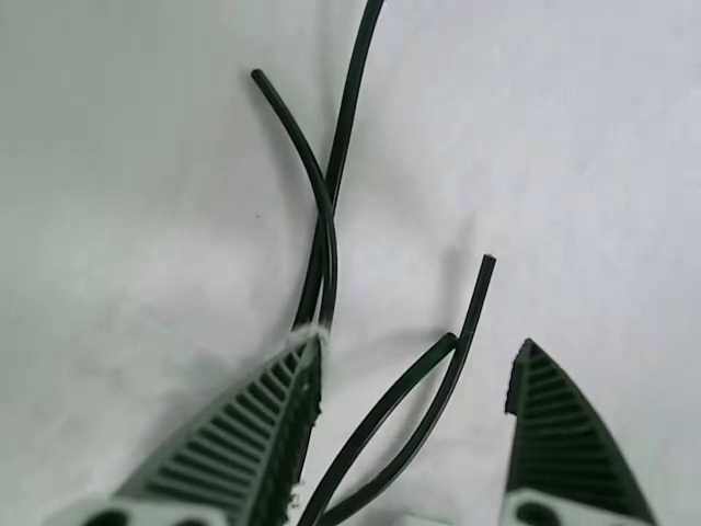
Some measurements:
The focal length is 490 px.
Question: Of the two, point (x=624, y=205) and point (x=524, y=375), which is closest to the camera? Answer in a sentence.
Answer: Of point (x=624, y=205) and point (x=524, y=375), the one in front from the camera's view is point (x=524, y=375).

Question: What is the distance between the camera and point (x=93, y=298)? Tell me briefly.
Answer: The image puts point (x=93, y=298) at a depth of 5.8 in.

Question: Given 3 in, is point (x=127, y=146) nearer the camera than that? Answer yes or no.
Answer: No.

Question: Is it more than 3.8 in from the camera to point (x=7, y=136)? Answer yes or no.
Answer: Yes.

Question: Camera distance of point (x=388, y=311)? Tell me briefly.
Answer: The scene depth at point (x=388, y=311) is 6.4 in.

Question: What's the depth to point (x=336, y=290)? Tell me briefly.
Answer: Point (x=336, y=290) lies at roughly 6.0 in from the camera.

